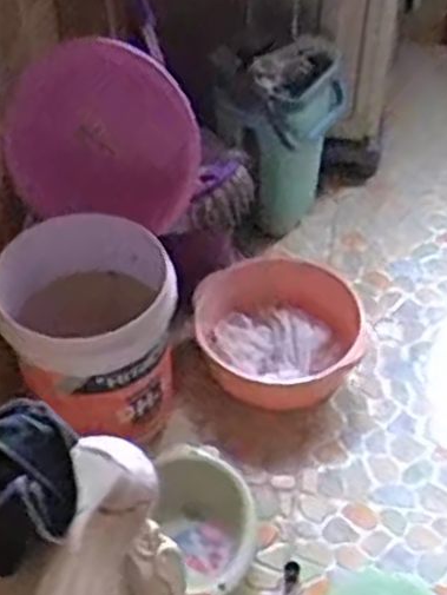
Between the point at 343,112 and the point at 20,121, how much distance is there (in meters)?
0.727

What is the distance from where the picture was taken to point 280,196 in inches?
83.01

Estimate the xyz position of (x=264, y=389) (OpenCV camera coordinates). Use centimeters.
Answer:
(7.7, 17.2, 166.1)

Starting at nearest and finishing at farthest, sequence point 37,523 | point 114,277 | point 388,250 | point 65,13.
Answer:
point 37,523 → point 65,13 → point 114,277 → point 388,250

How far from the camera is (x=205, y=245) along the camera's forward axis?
6.040 feet

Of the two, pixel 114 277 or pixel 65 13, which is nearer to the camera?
pixel 65 13

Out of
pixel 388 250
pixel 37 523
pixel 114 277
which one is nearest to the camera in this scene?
pixel 37 523

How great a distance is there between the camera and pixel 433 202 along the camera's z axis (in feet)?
7.569

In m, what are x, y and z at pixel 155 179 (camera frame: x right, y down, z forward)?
(-0.132, -0.223, 1.754)

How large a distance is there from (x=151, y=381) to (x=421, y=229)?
0.829 m

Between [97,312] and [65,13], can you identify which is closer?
[65,13]

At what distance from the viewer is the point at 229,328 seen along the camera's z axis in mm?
1813

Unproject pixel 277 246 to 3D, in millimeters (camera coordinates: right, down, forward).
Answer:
(123, -113, 2075)

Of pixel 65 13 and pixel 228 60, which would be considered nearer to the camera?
pixel 65 13

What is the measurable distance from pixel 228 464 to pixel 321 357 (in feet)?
1.093

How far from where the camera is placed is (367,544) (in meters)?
1.571

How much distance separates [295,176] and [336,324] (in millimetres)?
403

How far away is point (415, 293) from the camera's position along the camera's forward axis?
2022mm

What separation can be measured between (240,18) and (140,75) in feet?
1.246

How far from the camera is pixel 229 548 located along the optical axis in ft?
5.047

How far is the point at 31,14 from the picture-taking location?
1.550m

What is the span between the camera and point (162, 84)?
156.2 centimetres

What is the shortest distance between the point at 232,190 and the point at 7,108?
44.7cm
